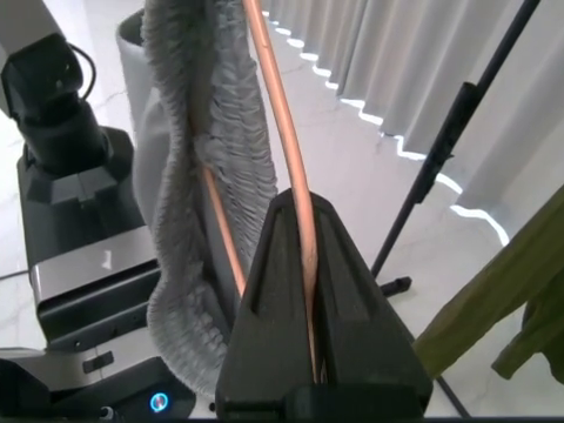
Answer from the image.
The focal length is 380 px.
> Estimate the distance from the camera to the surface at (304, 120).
Around 74.4 in
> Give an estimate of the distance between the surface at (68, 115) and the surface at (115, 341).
Around 10.5 in
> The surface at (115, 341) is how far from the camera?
Around 14.2 in
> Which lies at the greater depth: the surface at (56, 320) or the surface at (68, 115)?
The surface at (68, 115)
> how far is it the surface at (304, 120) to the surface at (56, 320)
Around 65.1 in
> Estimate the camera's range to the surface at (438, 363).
Around 28.5 in
